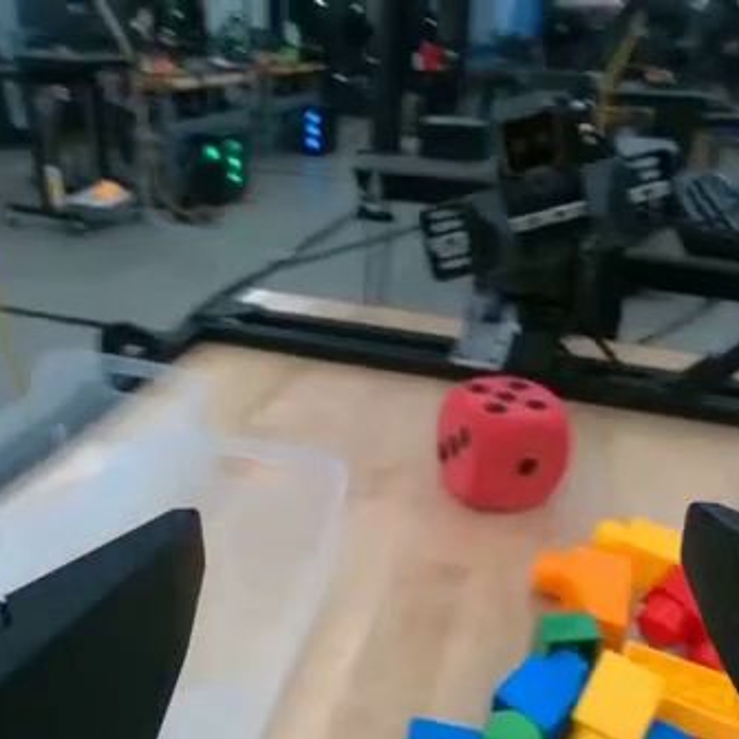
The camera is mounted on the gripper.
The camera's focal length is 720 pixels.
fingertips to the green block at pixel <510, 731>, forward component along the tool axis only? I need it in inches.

6.2 inches.

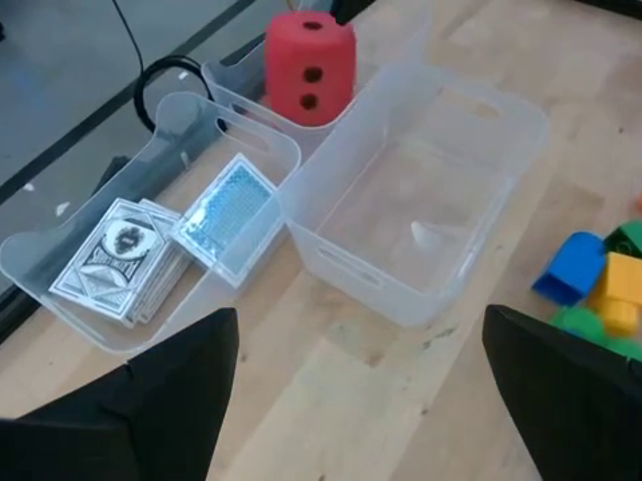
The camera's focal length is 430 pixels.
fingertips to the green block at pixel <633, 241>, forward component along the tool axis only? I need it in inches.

8.7 inches.

